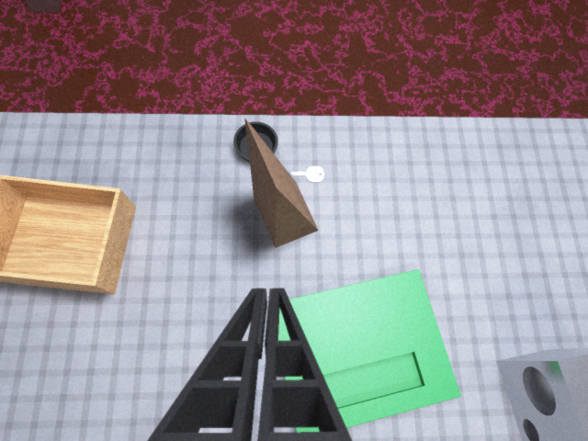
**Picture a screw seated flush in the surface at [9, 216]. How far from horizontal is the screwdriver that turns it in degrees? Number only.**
0

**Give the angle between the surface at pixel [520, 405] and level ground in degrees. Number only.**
90

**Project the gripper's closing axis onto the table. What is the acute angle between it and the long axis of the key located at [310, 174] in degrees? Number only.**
3

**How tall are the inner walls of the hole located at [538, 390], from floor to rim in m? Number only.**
0.014

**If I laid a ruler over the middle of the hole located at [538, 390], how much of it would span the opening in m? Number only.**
0.048

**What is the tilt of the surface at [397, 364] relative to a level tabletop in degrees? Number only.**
0

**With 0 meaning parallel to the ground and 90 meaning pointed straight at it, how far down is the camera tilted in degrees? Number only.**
71

